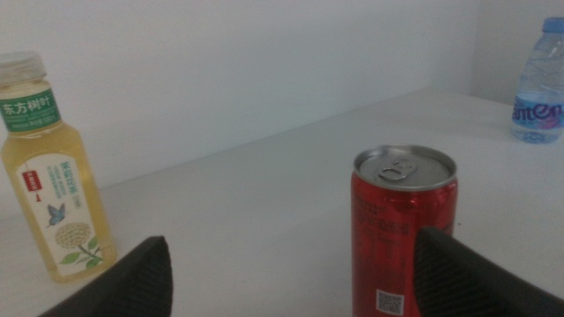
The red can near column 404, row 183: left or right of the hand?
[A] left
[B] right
B
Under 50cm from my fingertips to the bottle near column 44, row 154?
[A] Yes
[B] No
A
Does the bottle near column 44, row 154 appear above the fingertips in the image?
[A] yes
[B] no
A
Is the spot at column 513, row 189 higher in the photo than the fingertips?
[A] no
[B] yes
B
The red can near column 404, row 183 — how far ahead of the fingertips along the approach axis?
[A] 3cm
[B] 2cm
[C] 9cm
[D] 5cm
C
